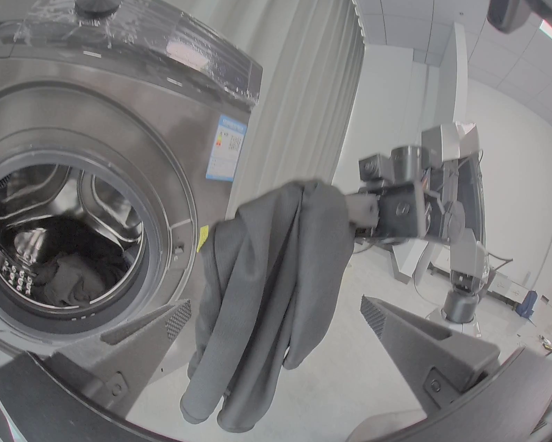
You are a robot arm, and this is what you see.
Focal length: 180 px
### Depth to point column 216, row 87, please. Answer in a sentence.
Point column 216, row 87 lies at roughly 218 mm from the camera.

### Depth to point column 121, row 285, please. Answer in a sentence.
Point column 121, row 285 lies at roughly 286 mm from the camera.

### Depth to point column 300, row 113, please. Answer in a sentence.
Point column 300, row 113 lies at roughly 1147 mm from the camera.

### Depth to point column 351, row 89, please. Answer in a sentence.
Point column 351, row 89 lies at roughly 1801 mm from the camera.

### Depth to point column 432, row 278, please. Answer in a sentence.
Point column 432, row 278 lies at roughly 1735 mm from the camera.

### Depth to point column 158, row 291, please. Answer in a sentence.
Point column 158, row 291 lies at roughly 294 mm from the camera.

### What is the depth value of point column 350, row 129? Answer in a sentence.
The camera's distance to point column 350, row 129 comes out to 2176 mm.

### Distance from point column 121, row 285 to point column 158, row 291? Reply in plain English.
Straight-line distance, point column 158, row 291 to point column 121, row 285: 92 mm.

